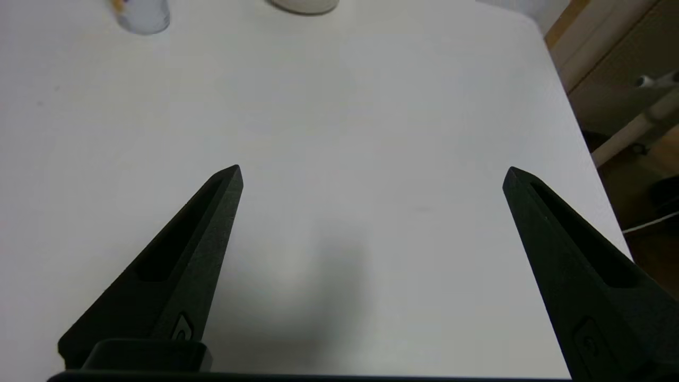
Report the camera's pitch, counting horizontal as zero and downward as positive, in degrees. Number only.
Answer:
54
